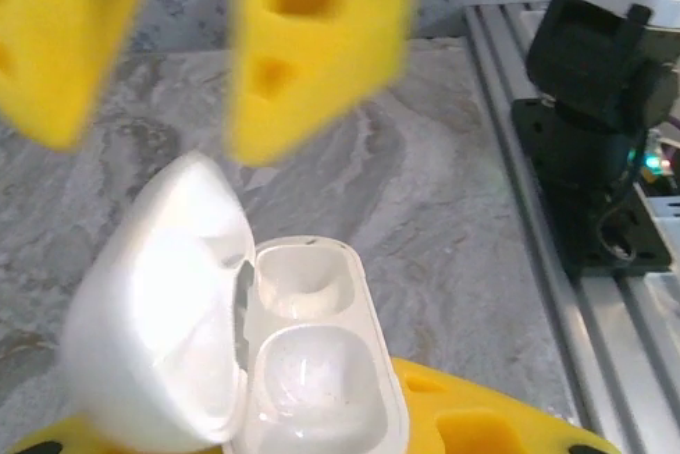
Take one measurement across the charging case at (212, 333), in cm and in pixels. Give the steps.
True size ≈ 4.0 cm
Opposite edges: (96, 261), (403, 452)
Size in pixels = √((403 - 96)² + (452 - 261)²) = 362 px
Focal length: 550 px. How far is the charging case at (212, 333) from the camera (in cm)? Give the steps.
Depth = focal length · true size / size in pixels = 550 · 4.0 / 362 = 6.1 cm
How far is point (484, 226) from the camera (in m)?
0.41
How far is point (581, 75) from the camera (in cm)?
32.8
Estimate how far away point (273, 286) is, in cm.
8.0
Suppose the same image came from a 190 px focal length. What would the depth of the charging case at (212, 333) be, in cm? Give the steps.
Depth = focal length · true size / size in pixels = 190 · 4.0 / 362 = 2.1 cm
